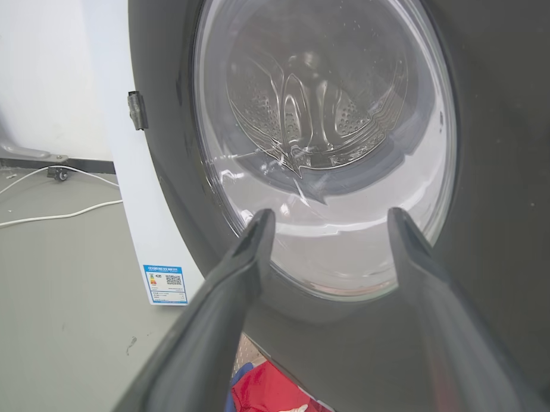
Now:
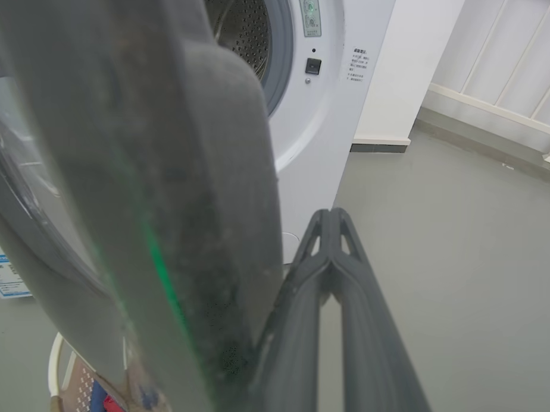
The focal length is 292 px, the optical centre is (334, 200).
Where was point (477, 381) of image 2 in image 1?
out of view
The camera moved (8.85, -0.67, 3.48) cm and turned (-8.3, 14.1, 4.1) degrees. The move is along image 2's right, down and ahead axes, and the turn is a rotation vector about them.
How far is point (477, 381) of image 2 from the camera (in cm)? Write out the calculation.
In image 1: out of view, so can't triangulate
Estimated depth: about 61.5 cm
